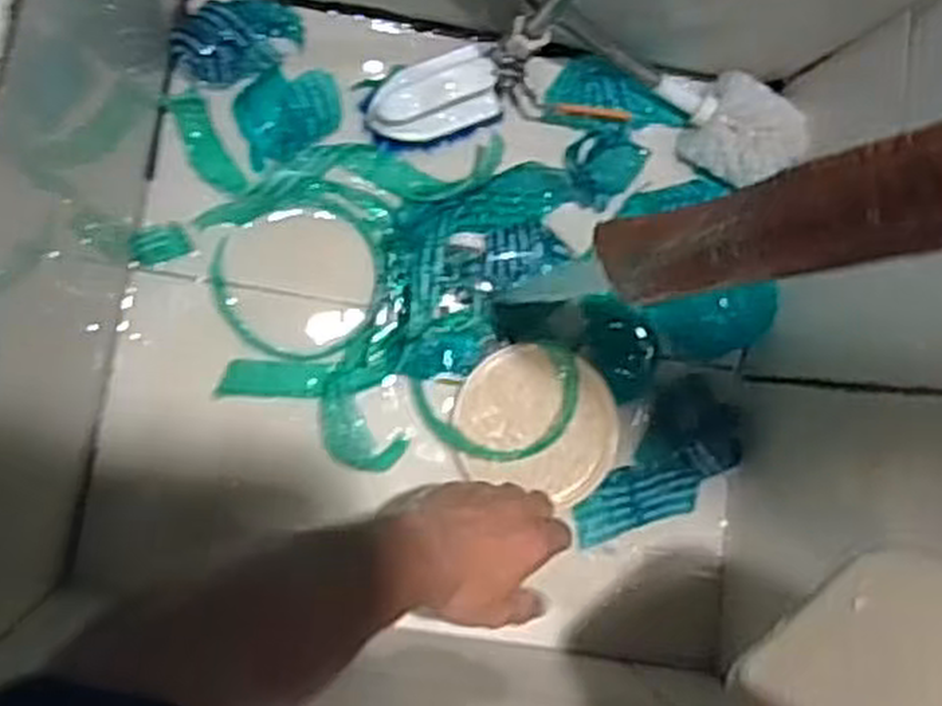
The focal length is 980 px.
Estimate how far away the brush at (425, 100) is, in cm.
74.7
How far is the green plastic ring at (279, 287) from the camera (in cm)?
73.5
